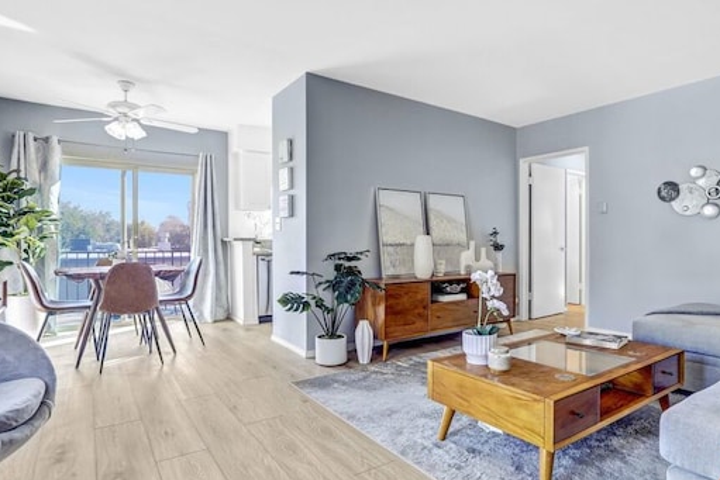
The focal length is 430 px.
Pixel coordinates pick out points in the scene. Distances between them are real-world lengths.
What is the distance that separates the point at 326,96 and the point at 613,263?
3438mm

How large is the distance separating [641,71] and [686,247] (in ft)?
5.55

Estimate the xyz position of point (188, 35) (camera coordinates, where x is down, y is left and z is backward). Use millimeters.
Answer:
(-1462, 1225, -3135)

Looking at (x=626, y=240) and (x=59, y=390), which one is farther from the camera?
(x=626, y=240)

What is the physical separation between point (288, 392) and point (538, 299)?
3.85m

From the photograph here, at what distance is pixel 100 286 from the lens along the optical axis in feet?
12.8

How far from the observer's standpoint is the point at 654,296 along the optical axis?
414 cm

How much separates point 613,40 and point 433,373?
2.76 meters

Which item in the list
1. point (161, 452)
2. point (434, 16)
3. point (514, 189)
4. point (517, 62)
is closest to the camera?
point (161, 452)

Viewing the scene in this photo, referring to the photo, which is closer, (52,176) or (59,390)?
(59,390)

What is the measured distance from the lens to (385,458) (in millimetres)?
2046

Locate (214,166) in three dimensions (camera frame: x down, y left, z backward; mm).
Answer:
(-969, 1914, -5769)

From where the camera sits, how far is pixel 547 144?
5172mm

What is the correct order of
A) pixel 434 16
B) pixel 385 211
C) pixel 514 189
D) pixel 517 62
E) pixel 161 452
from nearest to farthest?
pixel 161 452 → pixel 434 16 → pixel 517 62 → pixel 385 211 → pixel 514 189

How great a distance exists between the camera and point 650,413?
2.46m

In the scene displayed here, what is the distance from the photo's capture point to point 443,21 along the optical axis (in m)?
2.88

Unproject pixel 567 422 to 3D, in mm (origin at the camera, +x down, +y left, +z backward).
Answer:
(751, -851, -1710)

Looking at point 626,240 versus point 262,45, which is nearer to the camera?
point 262,45

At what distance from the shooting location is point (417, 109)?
4.54 metres

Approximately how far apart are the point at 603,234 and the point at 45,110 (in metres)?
6.20

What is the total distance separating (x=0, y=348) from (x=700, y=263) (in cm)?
505

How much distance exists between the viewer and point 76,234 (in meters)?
5.09

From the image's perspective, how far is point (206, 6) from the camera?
2.72m
